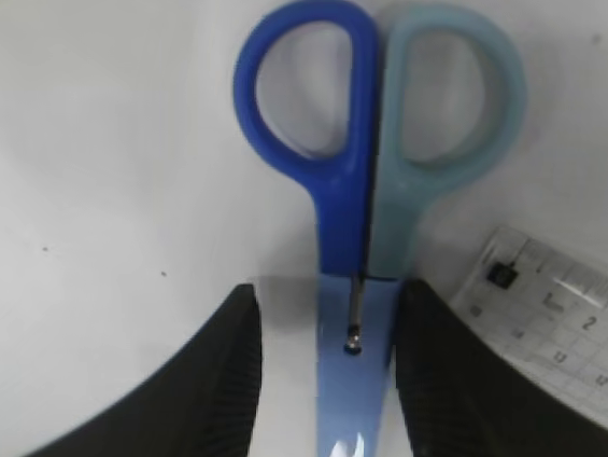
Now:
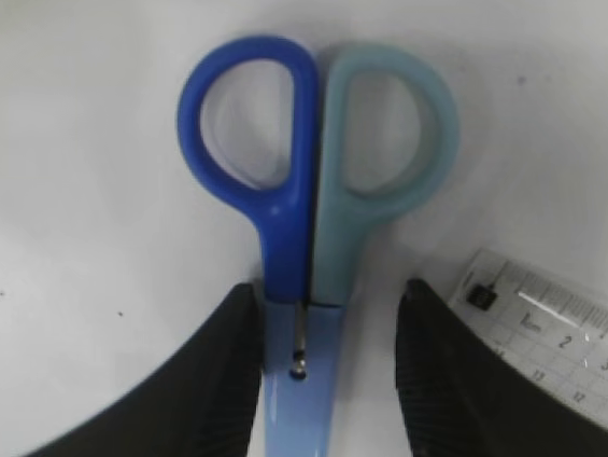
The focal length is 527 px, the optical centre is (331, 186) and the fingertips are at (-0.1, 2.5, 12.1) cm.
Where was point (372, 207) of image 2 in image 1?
[432, 177]
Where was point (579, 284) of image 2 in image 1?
[607, 263]
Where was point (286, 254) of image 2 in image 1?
[342, 226]
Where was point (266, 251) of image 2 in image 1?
[320, 223]
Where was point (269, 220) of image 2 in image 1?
[324, 190]
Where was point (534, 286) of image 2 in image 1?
[557, 265]
